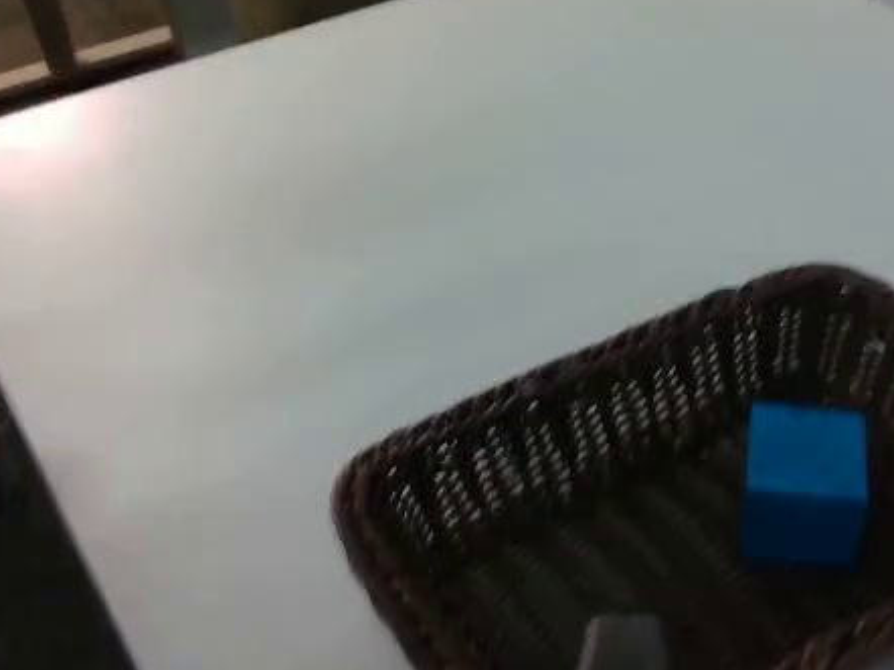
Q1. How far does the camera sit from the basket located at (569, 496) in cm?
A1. 57 cm.

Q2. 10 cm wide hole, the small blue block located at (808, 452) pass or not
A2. Yes.

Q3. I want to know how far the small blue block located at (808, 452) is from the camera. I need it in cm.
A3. 52 cm.

